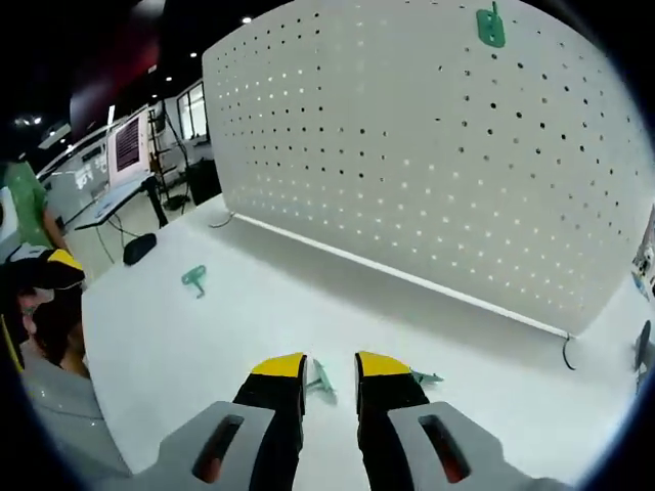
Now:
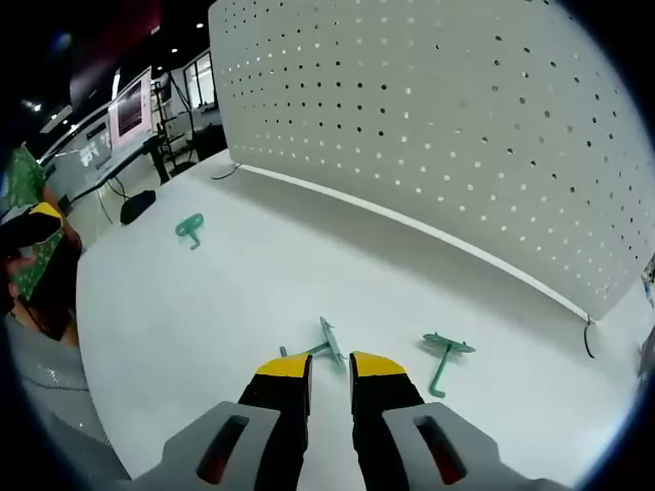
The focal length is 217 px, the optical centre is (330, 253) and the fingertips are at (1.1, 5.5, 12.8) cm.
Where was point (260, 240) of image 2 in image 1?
[258, 292]
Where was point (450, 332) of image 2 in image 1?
[425, 366]
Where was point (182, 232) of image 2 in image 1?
[187, 281]
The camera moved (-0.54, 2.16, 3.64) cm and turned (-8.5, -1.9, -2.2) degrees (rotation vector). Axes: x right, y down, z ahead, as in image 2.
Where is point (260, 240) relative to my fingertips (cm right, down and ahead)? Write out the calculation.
In image 1: (258, 292)
Lens distortion: too large to triangulate
Estimated depth: about 23.5 cm
Right of the camera: about -7.9 cm
Down from the camera: about -1.4 cm
Offset = (right, down, depth) - fingertips = (-7.9, -1.4, 23.5) - (1.1, 5.5, 12.8) = (-9.0, -6.9, 10.7) cm
Between the fingers? no
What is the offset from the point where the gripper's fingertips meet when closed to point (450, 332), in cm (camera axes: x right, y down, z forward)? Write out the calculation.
In image 1: (425, 366)
Lens distortion: too large to triangulate
Estimated depth: about 15.3 cm
Right of the camera: about 10.1 cm
Down from the camera: about 6.7 cm
Offset = (right, down, depth) - fingertips = (10.1, 6.7, 15.3) - (1.1, 5.5, 12.8) = (9.0, 1.2, 2.5) cm
Between the fingers? no
